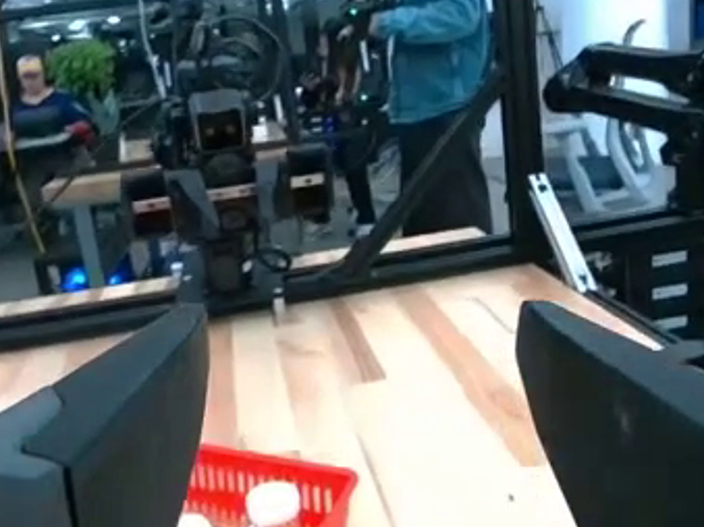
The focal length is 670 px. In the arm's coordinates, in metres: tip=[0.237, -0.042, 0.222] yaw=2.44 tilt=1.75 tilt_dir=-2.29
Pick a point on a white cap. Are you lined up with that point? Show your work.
White cap: at (273, 498)
Spot straight below the gripper: below the picture
Gap right in the picture ≈ -0.048 m
Gap up in the picture ≈ 0.207 m
Picture right, in the arm's axes = (cos(yaw), sin(yaw)) = (cos(2.44), sin(2.44)) = (-0.764, 0.645)
Picture up, in the arm's axes = (-sin(yaw), cos(yaw)) = (-0.645, -0.764)
Move = gap right × picture right + gap up × picture up = -0.048 × (-0.764, 0.645) + 0.207 × (-0.645, -0.764) = (-0.097, -0.189) m
New position = tip + move = (0.237, -0.042) + (-0.097, -0.189) = (0.140, -0.231) m
Length of the move = √((-0.097)² + (-0.189)²) = 0.212 m
Lined up (within 0.02 m)? 0.212 ≥ 0.02, so no
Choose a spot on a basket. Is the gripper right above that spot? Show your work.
Basket: at (231, 469)
Spot straight below the gripper: below the picture
Gap right in the picture ≈ -0.078 m
Gap up in the picture ≈ 0.261 m
Picture right, in the arm's axes = (cos(yaw), sin(yaw)) = (cos(2.44), sin(2.44)) = (-0.764, 0.645)
Picture up, in the arm's axes = (-sin(yaw), cos(yaw)) = (-0.645, -0.764)
Move = gap right × picture right + gap up × picture up = -0.078 × (-0.764, 0.645) + 0.261 × (-0.645, -0.764) = (-0.109, -0.250) m
New position = tip + move = (0.237, -0.042) + (-0.109, -0.250) = (0.128, -0.292) m
Length of the move = √((-0.109)² + (-0.250)²) = 0.273 m
Lined up (within 0.02 m)? 0.273 ≥ 0.02, so no
